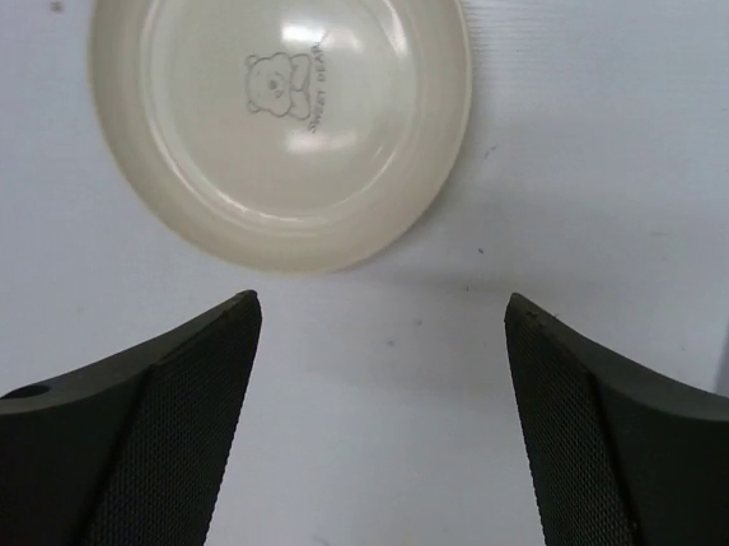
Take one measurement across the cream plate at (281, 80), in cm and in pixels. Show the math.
Real size ~ 20.1 cm
Edge pixels: (96, 103), (468, 103)
Size in pixels = 468 - 96 = 372 px
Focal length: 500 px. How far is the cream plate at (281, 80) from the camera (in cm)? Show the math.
Distance from the camera = focal length * real size / size in pixels = 500 * 20.1 / 372 = 27.0 cm
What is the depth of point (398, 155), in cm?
27.7
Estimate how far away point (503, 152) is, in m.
0.271
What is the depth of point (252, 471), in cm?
34.3
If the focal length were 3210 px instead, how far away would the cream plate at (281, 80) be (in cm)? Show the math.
Distance from the camera = focal length * real size / size in pixels = 3210 * 20.1 / 372 = 173.4 cm
